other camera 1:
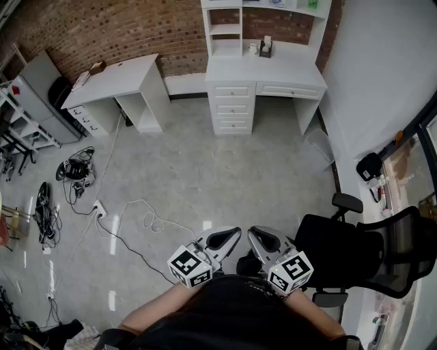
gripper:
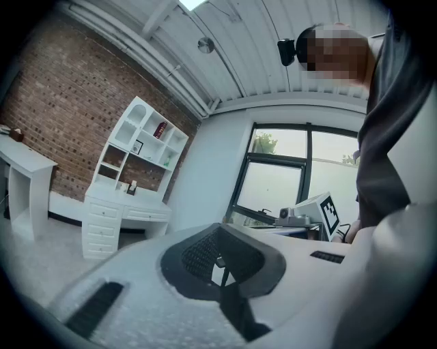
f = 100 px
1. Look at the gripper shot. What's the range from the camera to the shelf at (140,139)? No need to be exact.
About 1.3 m.
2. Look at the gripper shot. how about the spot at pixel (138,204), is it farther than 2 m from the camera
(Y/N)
N.
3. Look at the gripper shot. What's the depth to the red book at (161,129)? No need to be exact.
About 1.3 m.
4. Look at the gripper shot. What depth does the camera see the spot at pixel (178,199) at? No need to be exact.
About 1.8 m.
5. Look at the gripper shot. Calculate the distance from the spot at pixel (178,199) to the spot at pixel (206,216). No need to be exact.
About 0.7 m.
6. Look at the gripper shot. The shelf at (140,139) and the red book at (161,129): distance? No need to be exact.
About 0.4 m.
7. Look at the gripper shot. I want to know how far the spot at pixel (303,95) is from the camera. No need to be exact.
About 1.0 m.
